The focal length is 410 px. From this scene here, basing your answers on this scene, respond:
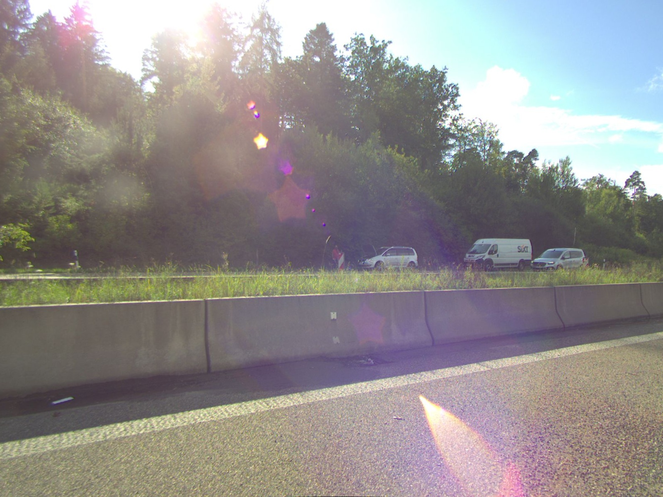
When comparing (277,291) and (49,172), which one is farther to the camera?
(49,172)

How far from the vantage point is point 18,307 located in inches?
162

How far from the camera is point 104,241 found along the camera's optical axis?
23741 millimetres

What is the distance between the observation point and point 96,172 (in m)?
25.2

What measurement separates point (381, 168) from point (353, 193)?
4.20 meters

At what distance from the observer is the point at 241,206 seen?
93.9 ft

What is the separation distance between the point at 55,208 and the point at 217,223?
358 inches

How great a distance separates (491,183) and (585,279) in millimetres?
32569

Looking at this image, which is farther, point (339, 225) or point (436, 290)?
point (339, 225)

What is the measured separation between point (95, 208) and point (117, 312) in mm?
22202

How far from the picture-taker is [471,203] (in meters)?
36.9

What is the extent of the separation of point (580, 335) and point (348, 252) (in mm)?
24983

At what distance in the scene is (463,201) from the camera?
122 ft

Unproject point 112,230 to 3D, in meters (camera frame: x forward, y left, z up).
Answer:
(23.95, 12.70, 0.97)

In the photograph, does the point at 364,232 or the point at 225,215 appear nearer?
the point at 225,215

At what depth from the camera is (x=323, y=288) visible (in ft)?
19.9

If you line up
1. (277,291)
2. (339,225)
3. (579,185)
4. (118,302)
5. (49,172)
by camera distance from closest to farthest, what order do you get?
(118,302), (277,291), (339,225), (49,172), (579,185)

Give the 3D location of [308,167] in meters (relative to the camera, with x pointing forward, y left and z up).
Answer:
(29.70, 1.70, 5.61)

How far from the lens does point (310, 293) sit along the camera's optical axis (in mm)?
5710

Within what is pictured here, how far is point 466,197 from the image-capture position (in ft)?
123

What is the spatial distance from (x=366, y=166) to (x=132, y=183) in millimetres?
15587

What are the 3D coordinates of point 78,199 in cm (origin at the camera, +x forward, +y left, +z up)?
(2473, 1509, 285)

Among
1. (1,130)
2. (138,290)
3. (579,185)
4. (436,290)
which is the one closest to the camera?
(138,290)
